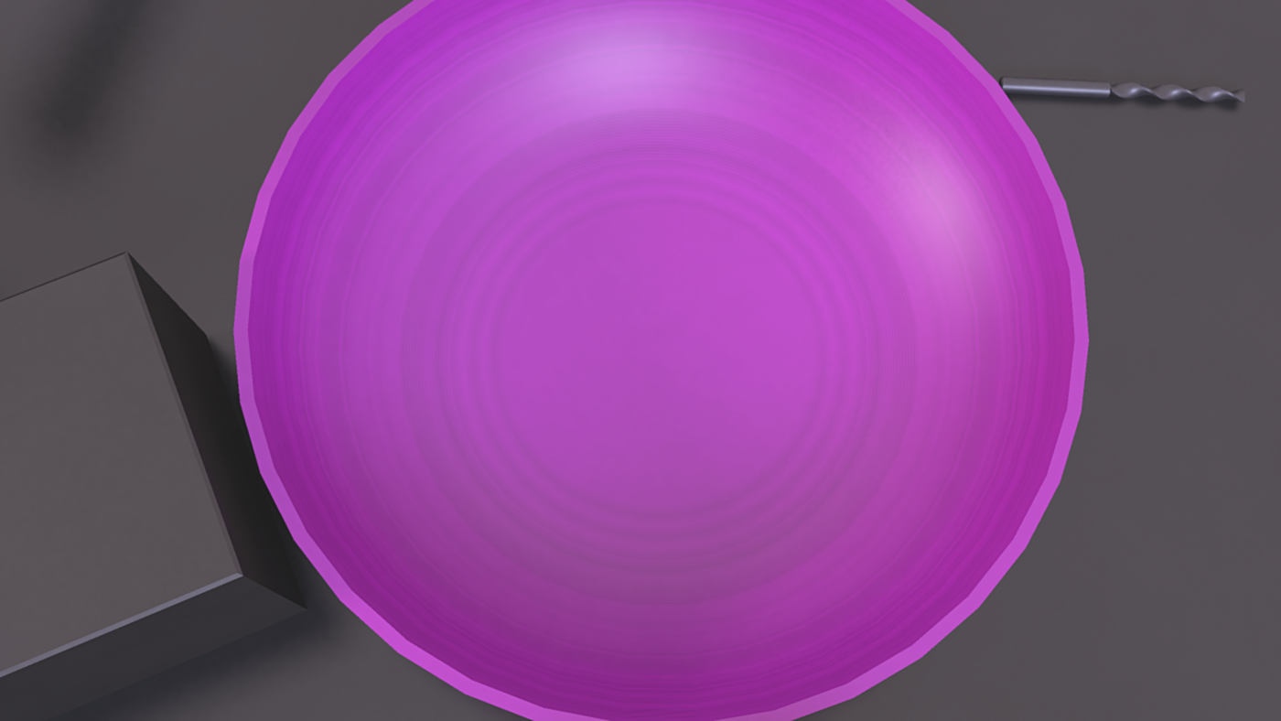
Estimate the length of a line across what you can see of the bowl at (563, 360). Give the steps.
Real size ≈ 18.3 cm
Opposite edges: (236, 360), (1086, 360)
Apparent size = 1086 − 236 = 850 px
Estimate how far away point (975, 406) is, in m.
0.341
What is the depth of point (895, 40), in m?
0.348
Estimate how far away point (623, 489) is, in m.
0.352
